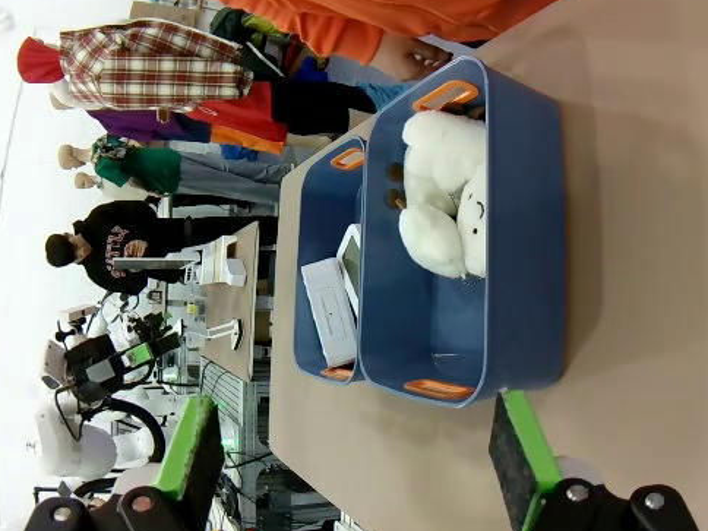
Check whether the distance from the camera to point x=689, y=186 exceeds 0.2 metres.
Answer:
yes
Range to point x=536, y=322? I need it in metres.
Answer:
The camera sees point x=536, y=322 at a depth of 0.380 metres.
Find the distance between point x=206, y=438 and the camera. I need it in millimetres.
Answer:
The depth of point x=206, y=438 is 124 millimetres.
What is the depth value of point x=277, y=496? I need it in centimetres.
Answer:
The camera is separated from point x=277, y=496 by 230.3 centimetres.
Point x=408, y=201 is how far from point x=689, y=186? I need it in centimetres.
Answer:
The distance from point x=689, y=186 to point x=408, y=201 is 28.2 centimetres.
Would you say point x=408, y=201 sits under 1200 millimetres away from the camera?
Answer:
yes
